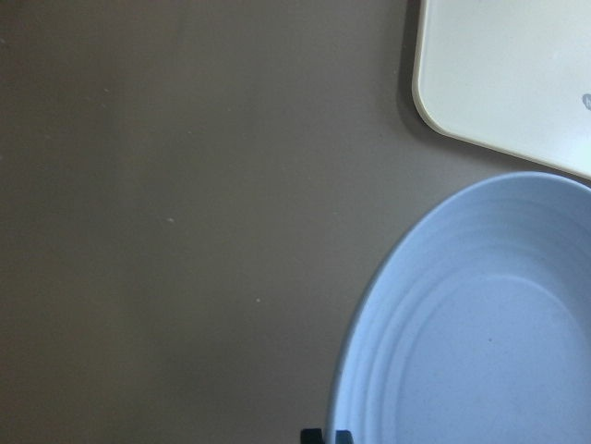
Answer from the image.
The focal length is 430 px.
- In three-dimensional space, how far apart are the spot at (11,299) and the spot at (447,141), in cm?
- About 30.8 cm.
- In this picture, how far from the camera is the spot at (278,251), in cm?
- About 27.9 cm.
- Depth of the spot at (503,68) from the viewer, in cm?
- About 36.5 cm.
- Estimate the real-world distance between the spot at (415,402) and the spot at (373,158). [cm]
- About 17.6 cm.
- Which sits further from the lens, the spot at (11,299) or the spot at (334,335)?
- The spot at (334,335).
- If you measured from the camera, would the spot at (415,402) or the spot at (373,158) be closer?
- The spot at (415,402).
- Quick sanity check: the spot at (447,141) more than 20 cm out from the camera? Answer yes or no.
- Yes.
